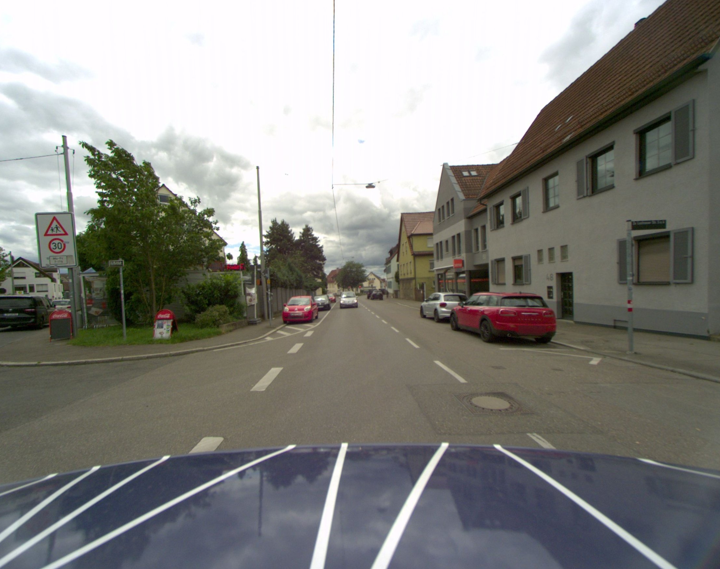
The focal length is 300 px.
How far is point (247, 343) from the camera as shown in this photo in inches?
401

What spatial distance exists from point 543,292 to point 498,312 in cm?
692

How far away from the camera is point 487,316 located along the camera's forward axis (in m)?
8.53

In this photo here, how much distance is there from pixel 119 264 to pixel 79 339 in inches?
122

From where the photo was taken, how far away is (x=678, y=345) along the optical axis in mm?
7737

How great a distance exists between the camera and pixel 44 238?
33.2ft

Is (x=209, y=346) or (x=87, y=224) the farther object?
(x=87, y=224)

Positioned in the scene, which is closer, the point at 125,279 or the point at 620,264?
the point at 620,264

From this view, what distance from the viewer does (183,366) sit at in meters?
7.21

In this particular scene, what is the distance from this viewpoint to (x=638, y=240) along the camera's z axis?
363 inches

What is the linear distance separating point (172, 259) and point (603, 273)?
16.0 meters

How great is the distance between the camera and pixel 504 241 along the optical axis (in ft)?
54.6

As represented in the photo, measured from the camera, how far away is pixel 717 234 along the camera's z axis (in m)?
7.60

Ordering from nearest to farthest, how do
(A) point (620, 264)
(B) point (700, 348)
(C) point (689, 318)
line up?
(B) point (700, 348)
(C) point (689, 318)
(A) point (620, 264)

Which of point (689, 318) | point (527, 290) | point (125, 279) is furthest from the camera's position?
point (527, 290)

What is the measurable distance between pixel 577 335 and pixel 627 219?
385cm

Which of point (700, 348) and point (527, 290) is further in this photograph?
point (527, 290)

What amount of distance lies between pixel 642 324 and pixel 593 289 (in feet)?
6.42

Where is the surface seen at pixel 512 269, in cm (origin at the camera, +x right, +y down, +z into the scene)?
(790, -73, 1599)

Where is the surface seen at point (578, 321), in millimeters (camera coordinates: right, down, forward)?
(8198, 1415, 11617)

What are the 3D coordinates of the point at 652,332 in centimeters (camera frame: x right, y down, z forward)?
(837, 138, 894)

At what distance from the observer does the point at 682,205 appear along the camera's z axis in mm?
8168

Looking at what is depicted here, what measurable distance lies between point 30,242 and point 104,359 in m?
6.21
